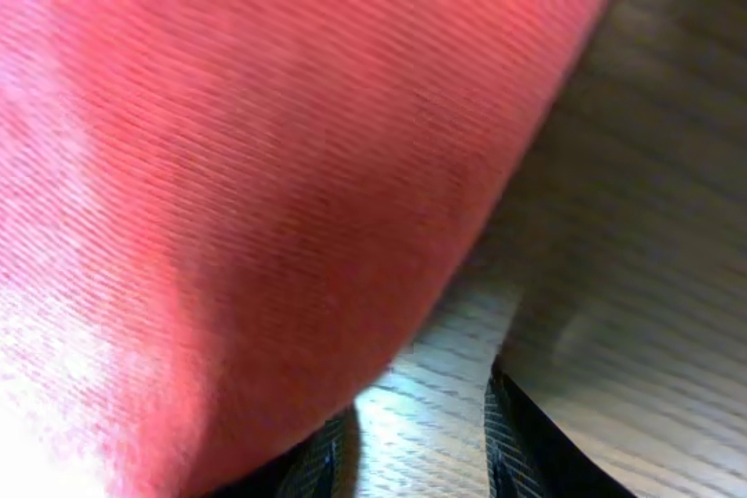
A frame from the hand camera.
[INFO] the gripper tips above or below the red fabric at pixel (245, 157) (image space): below
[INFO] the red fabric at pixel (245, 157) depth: 8 centimeters
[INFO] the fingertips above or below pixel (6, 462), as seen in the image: above
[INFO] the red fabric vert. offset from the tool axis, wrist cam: 5 centimeters up
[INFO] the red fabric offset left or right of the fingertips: 3 centimeters to the left
